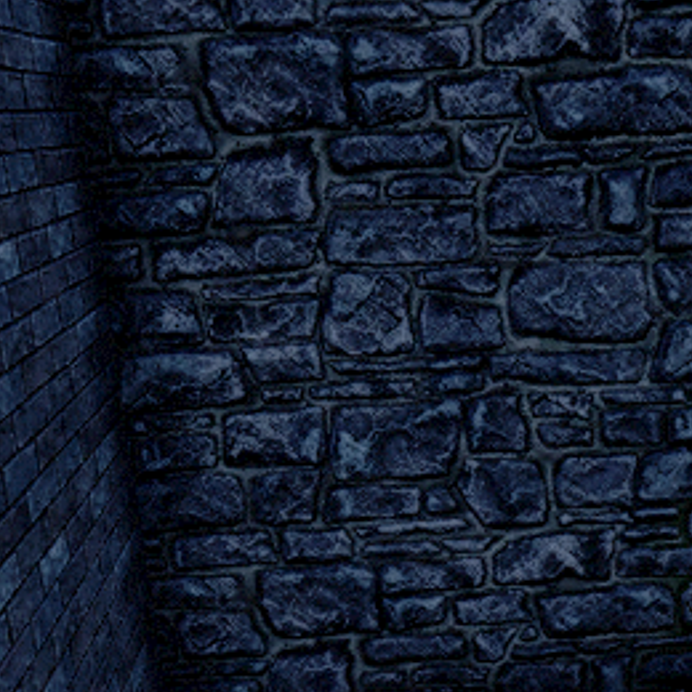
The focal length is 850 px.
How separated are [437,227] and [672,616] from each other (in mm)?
3229

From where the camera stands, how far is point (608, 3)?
15.9 ft

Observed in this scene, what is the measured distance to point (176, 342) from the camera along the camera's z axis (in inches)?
215

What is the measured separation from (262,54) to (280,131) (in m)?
0.45

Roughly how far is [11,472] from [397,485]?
2.58 meters

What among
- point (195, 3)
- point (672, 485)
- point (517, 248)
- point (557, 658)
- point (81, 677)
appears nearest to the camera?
point (81, 677)

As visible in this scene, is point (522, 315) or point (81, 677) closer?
point (81, 677)

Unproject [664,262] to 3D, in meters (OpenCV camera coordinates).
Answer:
(2.01, -0.53, 5.22)

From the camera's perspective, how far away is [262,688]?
6126mm

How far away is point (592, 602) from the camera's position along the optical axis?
19.3ft

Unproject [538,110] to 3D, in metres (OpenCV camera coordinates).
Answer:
(1.17, -1.41, 5.01)

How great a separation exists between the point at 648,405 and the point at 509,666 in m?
2.14

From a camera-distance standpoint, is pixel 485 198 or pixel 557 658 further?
pixel 557 658

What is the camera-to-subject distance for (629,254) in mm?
5218

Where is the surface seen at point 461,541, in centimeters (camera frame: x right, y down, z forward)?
(81, 133, 578)

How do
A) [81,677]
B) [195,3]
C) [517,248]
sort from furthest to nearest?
[517,248], [195,3], [81,677]

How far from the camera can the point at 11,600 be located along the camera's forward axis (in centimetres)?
384

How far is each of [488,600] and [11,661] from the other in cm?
324

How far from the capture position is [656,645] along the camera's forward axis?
5954 millimetres

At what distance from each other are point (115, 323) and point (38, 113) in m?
1.45

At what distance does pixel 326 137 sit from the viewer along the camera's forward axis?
5092 millimetres

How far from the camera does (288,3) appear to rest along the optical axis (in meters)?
4.90
